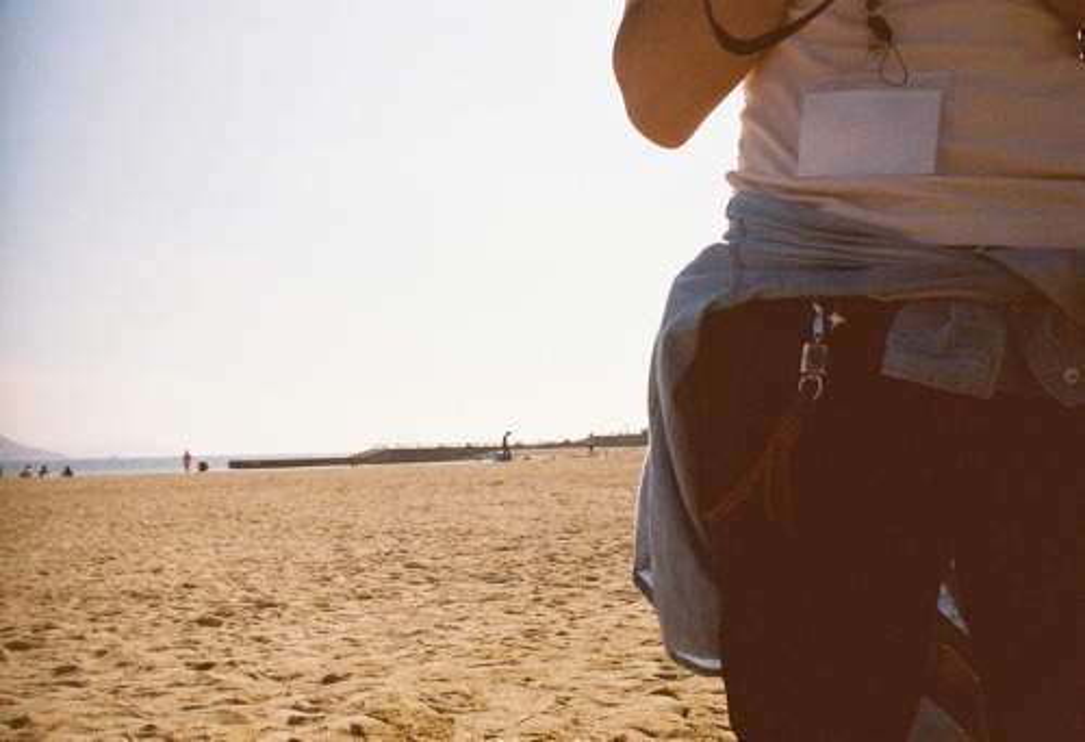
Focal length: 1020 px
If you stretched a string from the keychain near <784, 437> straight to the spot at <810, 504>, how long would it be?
Roughly 2.2 inches
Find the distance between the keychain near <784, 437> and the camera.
Roughly 30.9 inches
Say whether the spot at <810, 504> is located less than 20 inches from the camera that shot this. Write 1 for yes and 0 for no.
0
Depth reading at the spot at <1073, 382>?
Roughly 29.5 inches
